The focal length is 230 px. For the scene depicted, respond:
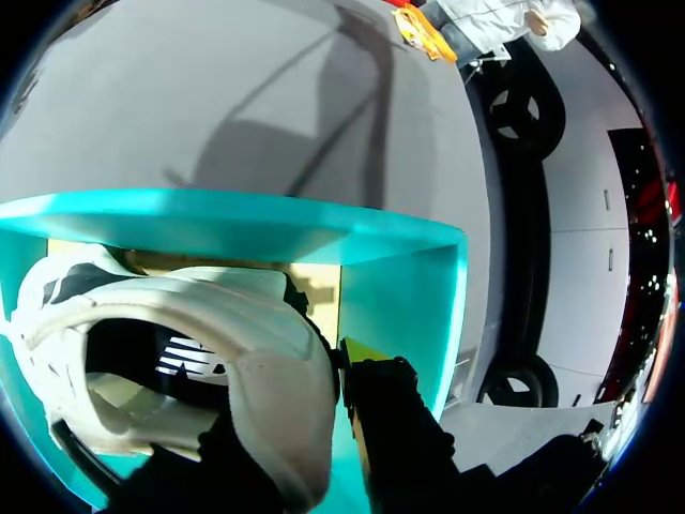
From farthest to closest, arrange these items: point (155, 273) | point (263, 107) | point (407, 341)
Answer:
point (263, 107)
point (155, 273)
point (407, 341)

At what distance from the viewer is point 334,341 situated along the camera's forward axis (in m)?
0.215

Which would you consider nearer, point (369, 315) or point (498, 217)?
point (369, 315)

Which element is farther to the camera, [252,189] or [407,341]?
[252,189]

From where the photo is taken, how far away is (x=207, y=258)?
0.567 feet

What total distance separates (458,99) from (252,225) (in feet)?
1.553

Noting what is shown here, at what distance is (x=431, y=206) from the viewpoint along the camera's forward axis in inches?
10.63

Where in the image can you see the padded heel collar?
(268,395)

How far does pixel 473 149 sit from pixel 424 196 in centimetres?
18.6

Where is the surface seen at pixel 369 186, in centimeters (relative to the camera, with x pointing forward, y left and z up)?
(23.7, -4.0, 7.4)

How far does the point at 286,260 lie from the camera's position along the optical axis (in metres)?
0.186

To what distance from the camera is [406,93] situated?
0.265 metres

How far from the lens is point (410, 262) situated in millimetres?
123

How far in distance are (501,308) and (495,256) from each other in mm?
519

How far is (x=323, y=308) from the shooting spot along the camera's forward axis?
0.698 ft

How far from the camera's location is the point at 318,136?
217 millimetres

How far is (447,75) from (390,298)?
48.0 centimetres

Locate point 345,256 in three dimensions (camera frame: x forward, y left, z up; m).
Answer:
(0.149, -0.008, -0.001)
